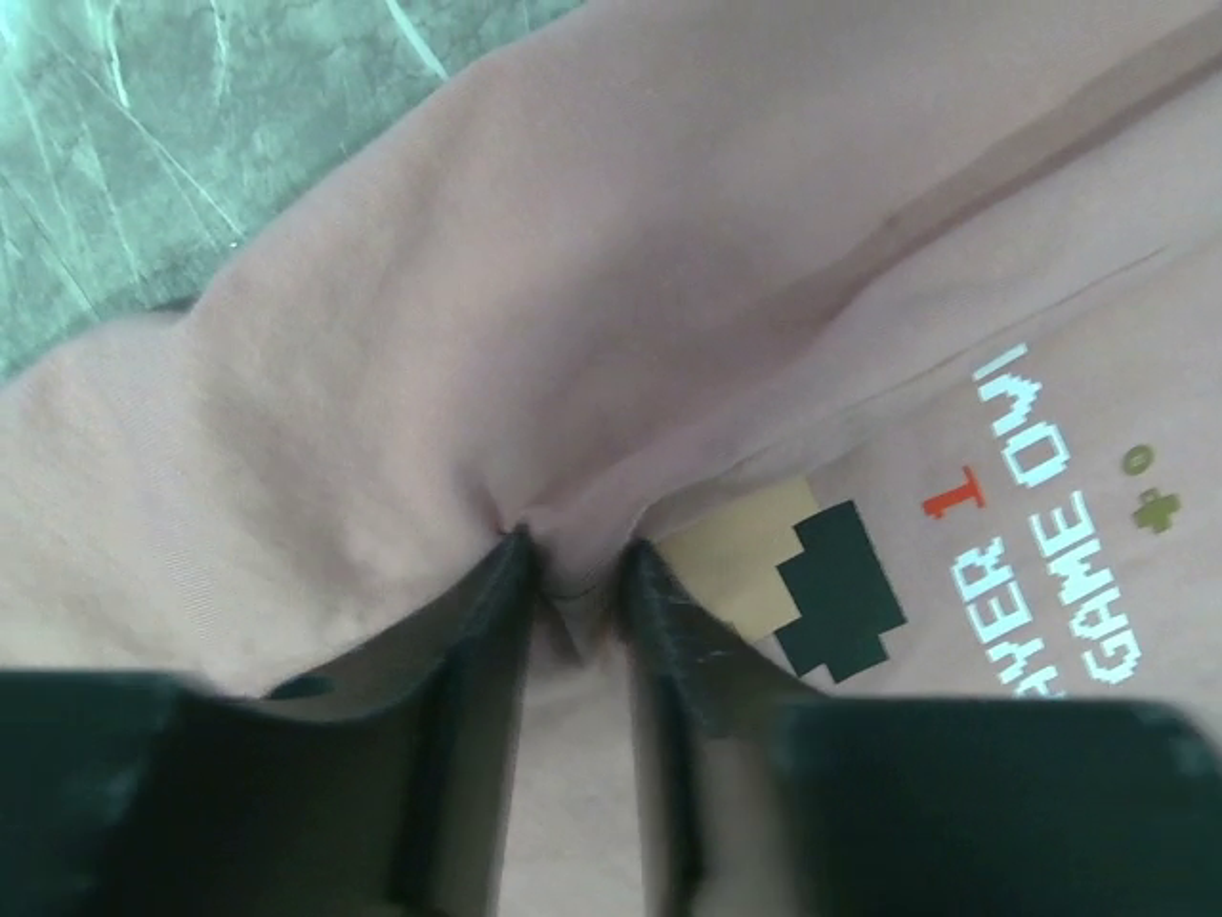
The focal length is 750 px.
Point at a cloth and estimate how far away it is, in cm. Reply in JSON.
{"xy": [608, 297], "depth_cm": 13.6}
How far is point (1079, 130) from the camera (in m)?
0.139
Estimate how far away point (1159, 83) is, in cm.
13.7
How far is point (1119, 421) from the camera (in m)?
0.160
